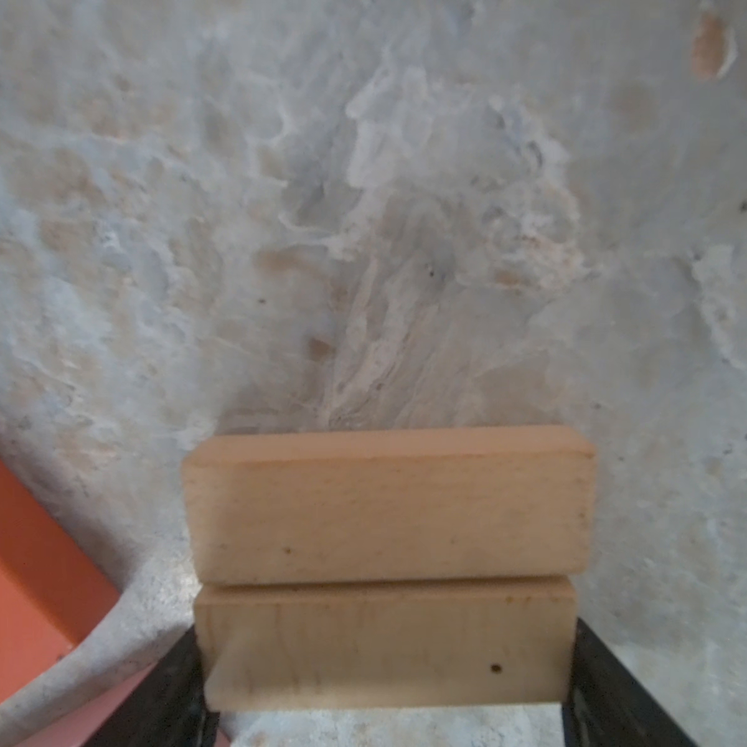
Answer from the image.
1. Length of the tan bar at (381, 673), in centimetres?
7.2 cm
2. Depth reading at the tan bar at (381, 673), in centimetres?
8.0 cm
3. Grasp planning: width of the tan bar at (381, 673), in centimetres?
2.4 cm
